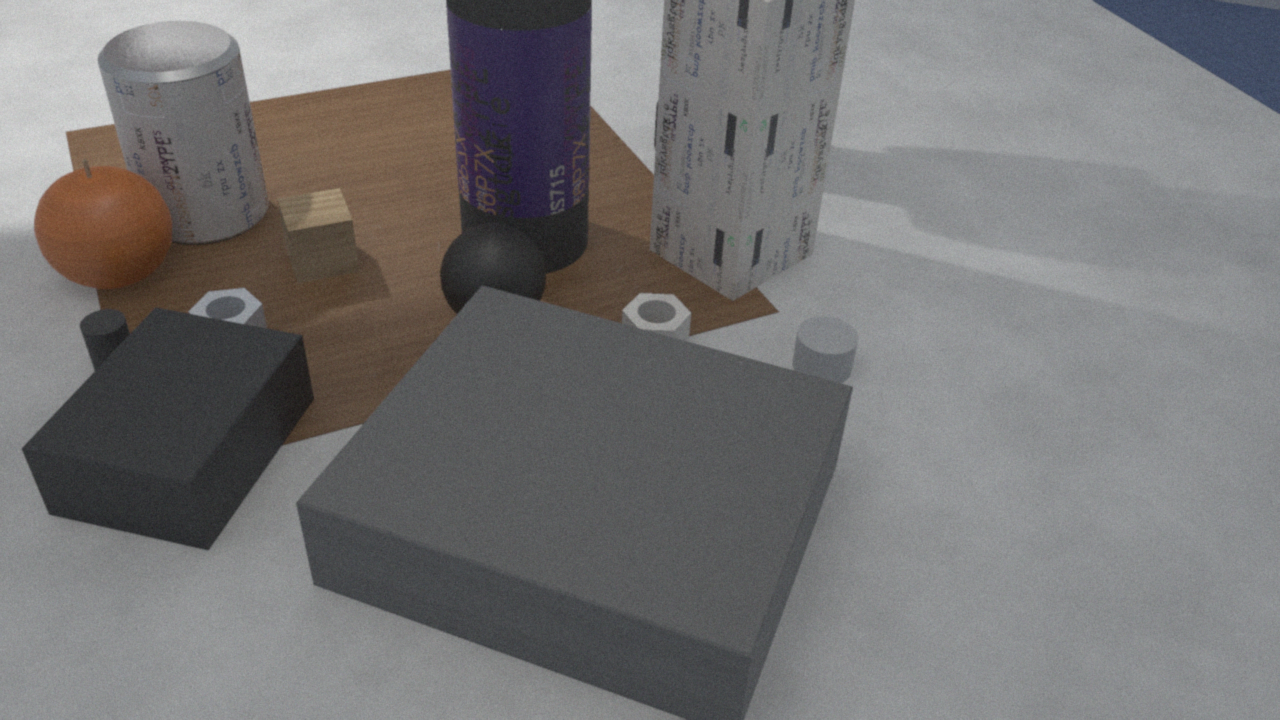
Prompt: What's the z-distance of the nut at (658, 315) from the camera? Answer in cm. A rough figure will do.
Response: 63 cm

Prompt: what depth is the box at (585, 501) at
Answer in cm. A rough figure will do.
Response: 46 cm

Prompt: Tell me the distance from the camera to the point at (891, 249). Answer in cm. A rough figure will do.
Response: 71 cm

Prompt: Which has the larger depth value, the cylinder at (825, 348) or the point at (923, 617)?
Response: The cylinder at (825, 348)

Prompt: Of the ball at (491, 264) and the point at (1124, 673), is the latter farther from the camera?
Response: Nope

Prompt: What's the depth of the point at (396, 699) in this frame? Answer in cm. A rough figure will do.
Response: 45 cm

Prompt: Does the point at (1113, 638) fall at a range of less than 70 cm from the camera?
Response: Yep

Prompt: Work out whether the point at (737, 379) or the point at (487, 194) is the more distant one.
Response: The point at (487, 194)

